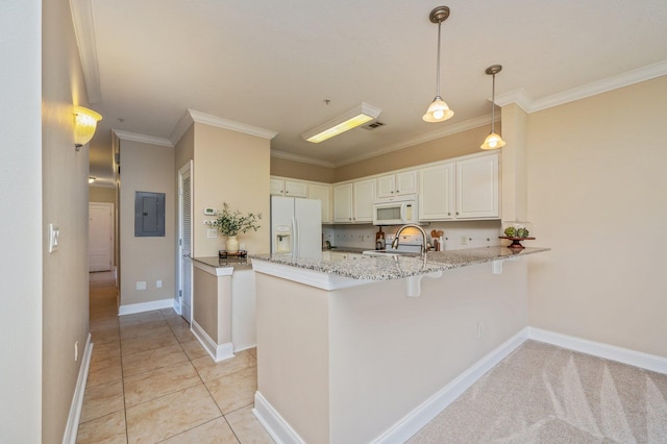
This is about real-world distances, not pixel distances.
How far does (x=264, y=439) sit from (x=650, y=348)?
3.36 m

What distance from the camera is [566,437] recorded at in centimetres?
169

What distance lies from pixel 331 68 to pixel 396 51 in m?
0.57

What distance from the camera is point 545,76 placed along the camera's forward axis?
258 centimetres

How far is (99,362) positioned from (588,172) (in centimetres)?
516

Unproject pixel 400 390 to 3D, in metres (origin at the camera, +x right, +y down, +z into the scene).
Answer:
(0.40, 1.01, 1.65)

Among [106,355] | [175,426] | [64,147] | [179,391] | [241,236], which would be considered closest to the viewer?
[64,147]

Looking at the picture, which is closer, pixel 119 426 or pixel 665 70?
pixel 119 426

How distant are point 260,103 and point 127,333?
10.5 ft

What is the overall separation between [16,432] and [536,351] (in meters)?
3.68

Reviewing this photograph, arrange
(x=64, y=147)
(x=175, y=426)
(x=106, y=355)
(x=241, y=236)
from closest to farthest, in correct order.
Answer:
(x=64, y=147), (x=175, y=426), (x=106, y=355), (x=241, y=236)

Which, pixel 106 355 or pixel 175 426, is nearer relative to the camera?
pixel 175 426

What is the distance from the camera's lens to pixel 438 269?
4.32ft

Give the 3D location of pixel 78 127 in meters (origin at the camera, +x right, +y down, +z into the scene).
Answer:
(-1.77, -0.65, 1.91)

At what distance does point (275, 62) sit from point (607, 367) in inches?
158

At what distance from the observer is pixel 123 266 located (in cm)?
407

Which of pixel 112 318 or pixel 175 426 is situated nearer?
pixel 175 426

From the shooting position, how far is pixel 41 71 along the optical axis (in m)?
0.98

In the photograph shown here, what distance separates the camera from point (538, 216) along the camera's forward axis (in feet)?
10.0

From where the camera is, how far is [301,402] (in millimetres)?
1505

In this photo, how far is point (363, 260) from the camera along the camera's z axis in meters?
1.53

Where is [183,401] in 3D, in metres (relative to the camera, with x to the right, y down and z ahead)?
(-1.12, 1.35, 2.06)

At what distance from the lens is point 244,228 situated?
3596 mm
